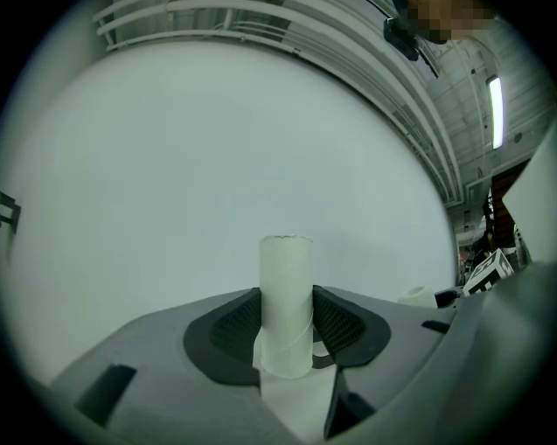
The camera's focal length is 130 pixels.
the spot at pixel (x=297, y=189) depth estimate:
27 cm
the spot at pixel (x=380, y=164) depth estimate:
44 cm
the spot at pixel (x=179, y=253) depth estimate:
18 cm
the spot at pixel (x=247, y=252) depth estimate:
21 cm
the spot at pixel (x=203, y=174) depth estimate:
22 cm
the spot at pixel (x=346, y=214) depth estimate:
30 cm
